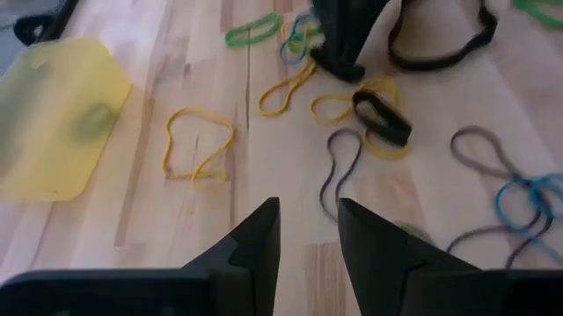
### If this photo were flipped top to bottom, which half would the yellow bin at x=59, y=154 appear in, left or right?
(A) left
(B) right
A

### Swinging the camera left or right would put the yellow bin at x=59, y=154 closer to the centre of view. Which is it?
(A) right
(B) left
B

